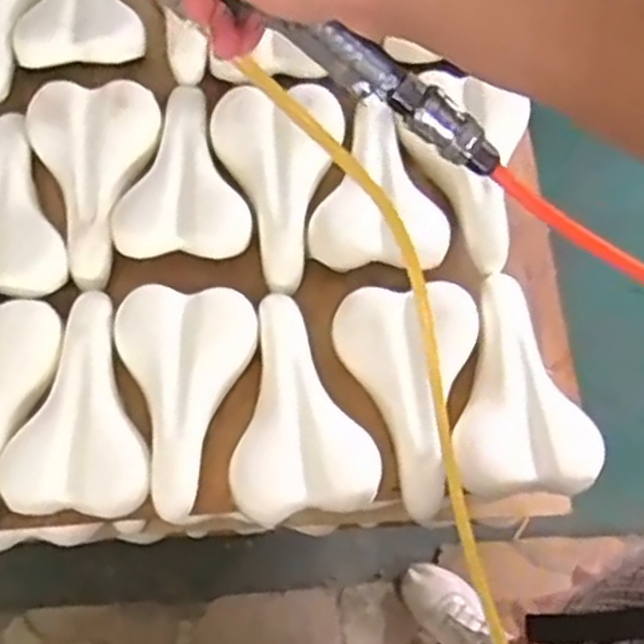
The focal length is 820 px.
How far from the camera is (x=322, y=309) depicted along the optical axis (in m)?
0.96

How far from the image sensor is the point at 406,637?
3.917 ft

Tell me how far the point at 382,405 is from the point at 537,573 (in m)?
0.49

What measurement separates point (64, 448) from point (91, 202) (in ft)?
0.94

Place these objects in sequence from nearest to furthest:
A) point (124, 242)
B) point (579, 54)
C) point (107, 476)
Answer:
point (579, 54) < point (107, 476) < point (124, 242)

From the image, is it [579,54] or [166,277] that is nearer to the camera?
[579,54]

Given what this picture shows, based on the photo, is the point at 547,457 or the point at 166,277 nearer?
the point at 547,457

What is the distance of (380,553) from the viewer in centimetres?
123.2

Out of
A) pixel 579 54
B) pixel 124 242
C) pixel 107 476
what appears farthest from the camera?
pixel 124 242

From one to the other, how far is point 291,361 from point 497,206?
0.32 meters

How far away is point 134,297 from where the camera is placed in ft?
2.96

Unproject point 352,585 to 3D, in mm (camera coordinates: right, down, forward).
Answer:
(44, 396, 1214)

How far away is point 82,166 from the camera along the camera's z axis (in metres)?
0.95

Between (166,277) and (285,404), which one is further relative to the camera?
(166,277)

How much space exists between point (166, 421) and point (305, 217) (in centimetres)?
28.0

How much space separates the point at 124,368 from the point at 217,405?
111 millimetres

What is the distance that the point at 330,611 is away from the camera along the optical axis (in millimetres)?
1181

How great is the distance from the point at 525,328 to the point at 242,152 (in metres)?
0.38

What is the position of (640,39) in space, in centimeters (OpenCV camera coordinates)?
(12.4, -11.0, 33.7)

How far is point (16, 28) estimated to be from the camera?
3.364 ft

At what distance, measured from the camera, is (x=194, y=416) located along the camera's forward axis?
0.90 metres

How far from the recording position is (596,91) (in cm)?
35.4

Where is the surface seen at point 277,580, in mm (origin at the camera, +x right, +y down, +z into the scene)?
(-70, 398, 1239)
